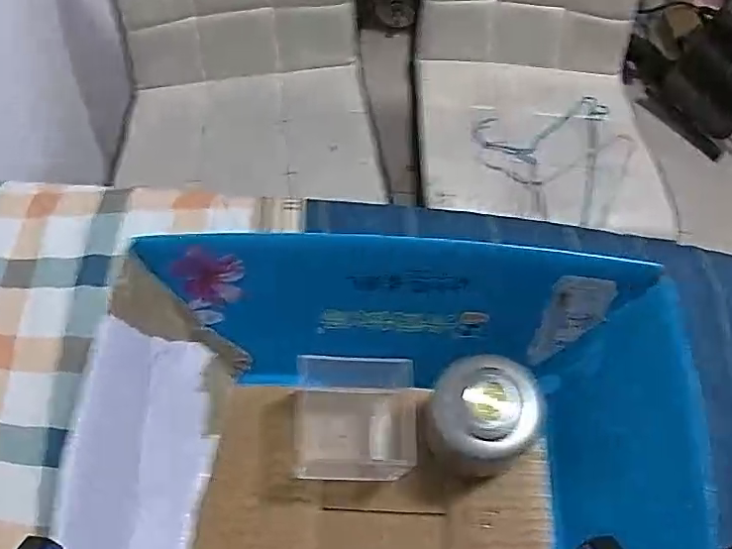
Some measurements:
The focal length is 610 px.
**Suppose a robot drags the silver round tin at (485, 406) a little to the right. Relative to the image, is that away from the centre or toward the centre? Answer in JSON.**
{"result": "away from the centre"}

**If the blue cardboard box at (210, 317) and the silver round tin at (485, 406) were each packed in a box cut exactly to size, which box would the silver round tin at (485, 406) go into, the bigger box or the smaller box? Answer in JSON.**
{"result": "the smaller box"}

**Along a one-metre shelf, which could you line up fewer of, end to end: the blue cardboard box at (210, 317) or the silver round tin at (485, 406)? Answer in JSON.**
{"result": "the blue cardboard box"}

